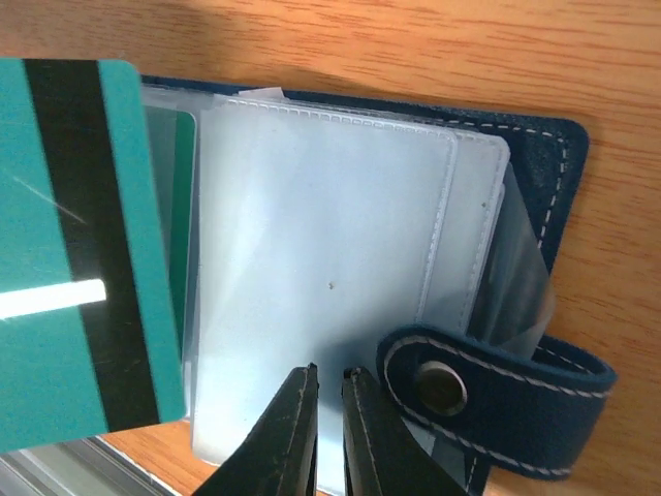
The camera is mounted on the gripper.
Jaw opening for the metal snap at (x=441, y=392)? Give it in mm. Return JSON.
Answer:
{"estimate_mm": 10}
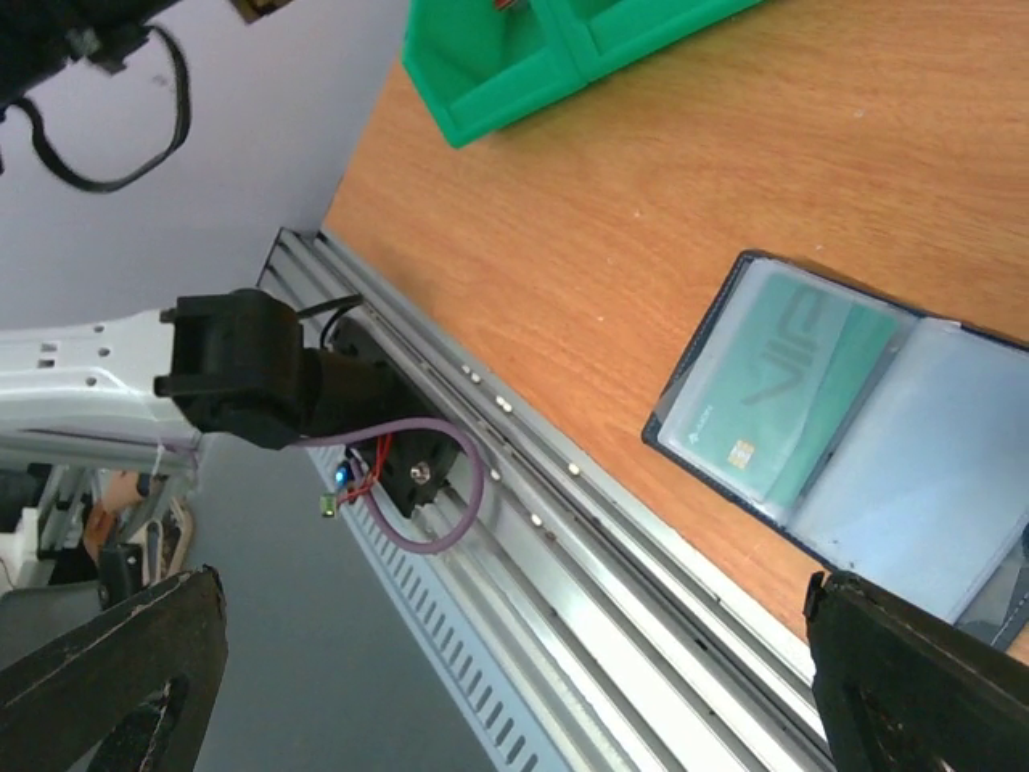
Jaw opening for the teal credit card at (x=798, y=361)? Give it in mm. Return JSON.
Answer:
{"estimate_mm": 56}
